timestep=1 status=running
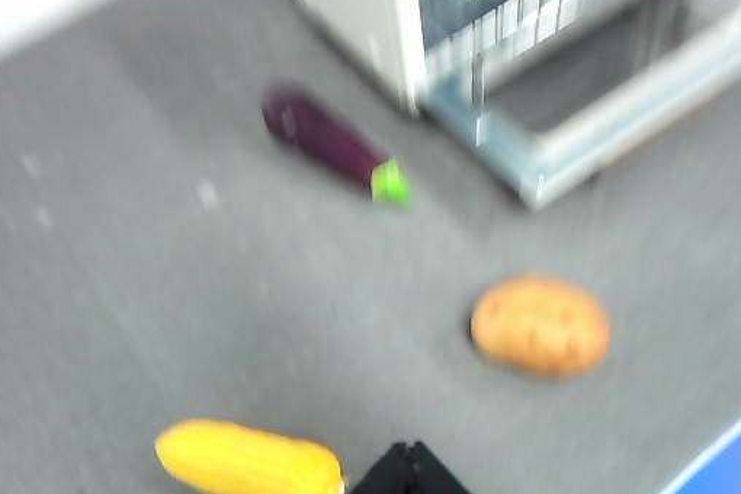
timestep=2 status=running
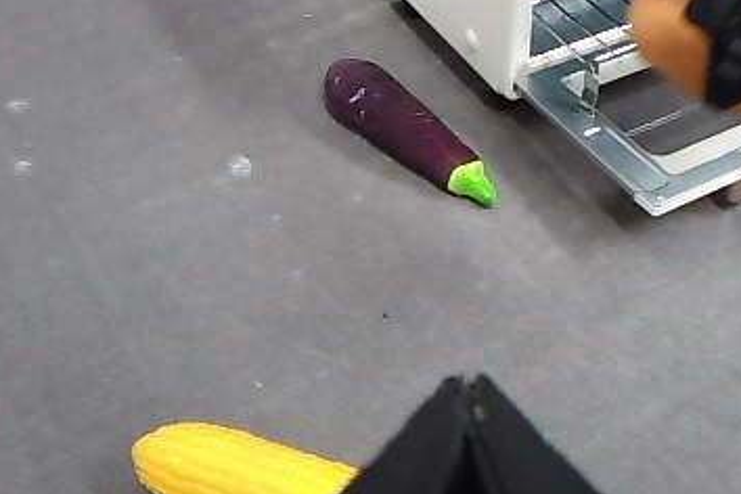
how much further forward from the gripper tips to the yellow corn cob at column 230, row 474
~27.4 cm
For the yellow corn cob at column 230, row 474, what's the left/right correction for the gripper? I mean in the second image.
left: 11.2 cm
